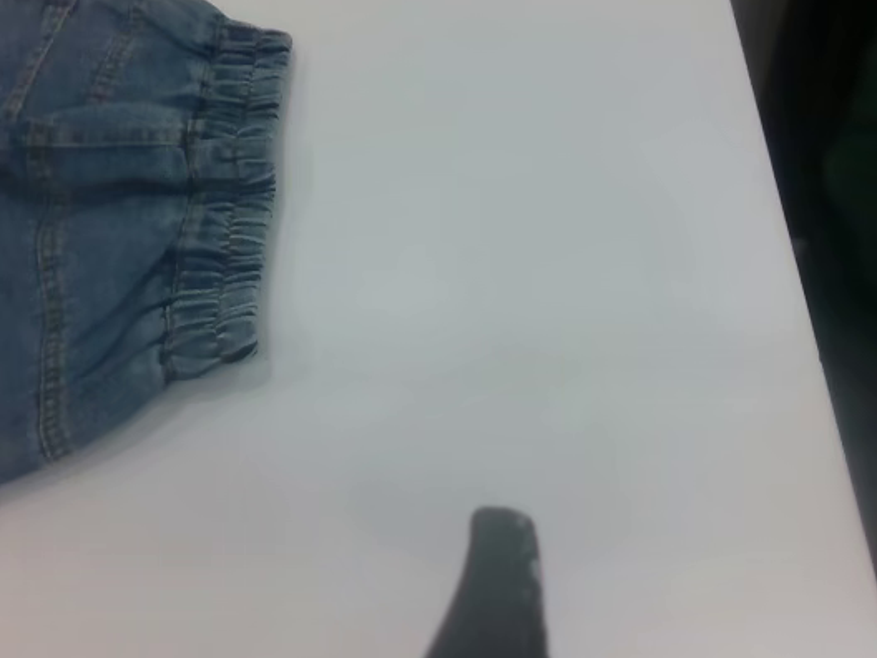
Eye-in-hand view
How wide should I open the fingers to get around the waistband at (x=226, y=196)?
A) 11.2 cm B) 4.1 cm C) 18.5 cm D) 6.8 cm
B
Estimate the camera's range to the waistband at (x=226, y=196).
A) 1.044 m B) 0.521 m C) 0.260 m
B
